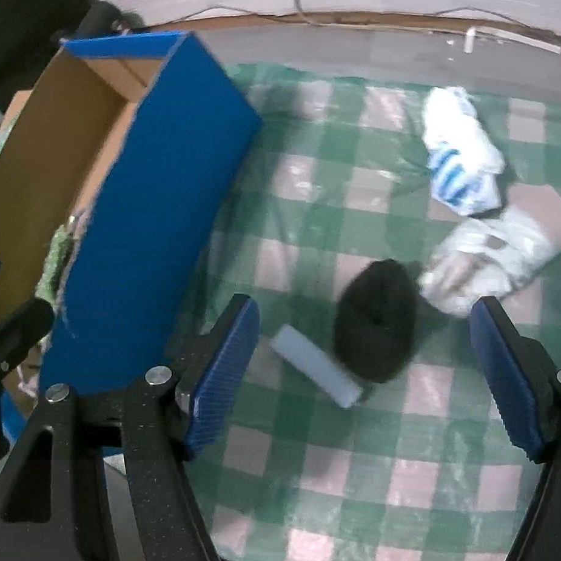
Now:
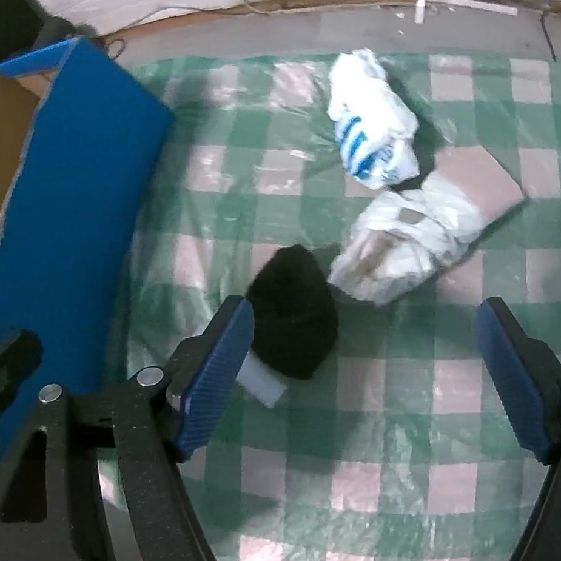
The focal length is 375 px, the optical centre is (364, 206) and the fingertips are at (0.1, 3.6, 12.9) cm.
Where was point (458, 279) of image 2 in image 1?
[522, 301]
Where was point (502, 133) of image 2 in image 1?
out of view
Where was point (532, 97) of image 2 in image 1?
out of view
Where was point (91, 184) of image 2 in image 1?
[181, 180]
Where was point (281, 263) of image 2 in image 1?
[376, 275]
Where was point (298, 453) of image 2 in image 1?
[363, 451]
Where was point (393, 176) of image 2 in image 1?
[480, 206]
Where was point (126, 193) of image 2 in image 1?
[207, 191]
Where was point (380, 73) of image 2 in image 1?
[471, 110]
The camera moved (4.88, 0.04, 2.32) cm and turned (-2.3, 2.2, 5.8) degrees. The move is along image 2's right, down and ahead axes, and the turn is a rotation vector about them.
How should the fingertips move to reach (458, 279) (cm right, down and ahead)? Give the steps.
Match in image 1: (522, 301)
Lens distortion: too large to triangulate
Depth ≈ 22.8 cm
Right of the camera ≈ 6.0 cm
Down from the camera ≈ 4.6 cm
From the fingertips = (right, down, depth) - fingertips = (6.0, 4.6, 22.8) - (0.1, 3.6, 12.9) = (5.9, 1.0, 9.9) cm
Would closing now pinch that exact spot? no
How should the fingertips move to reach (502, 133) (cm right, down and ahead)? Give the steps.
Match in image 1: out of view, so can't triangulate
Depth ≈ 24.5 cm
Right of the camera ≈ 9.6 cm
Down from the camera ≈ -5.1 cm
From the fingertips = (right, down, depth) - fingertips = (9.6, -5.1, 24.5) - (0.1, 3.6, 12.9) = (9.5, -8.7, 11.6) cm
Would closing now pinch that exact spot? no
